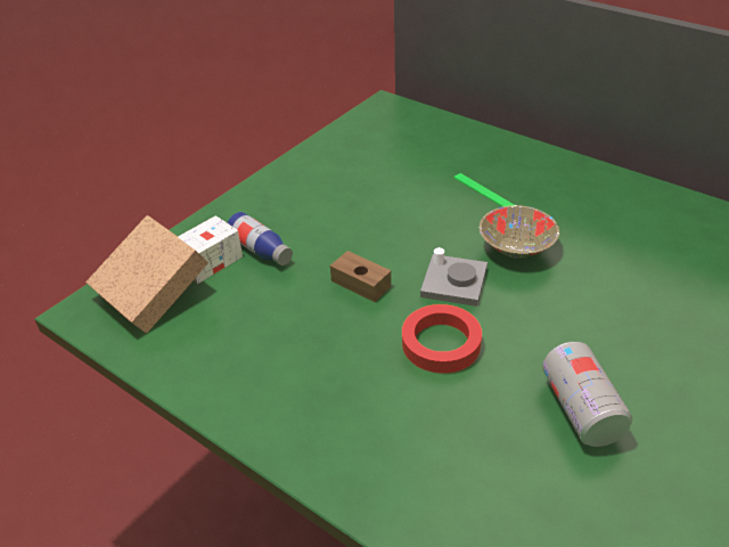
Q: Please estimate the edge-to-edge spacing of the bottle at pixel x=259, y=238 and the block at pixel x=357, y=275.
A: 0.076 meters
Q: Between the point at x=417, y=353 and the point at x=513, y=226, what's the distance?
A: 0.332 meters
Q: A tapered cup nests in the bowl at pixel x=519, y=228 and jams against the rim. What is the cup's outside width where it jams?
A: 0.117 meters
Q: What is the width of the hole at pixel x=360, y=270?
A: 0.022 meters
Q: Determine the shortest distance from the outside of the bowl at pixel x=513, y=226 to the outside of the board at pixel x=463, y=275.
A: 0.024 meters
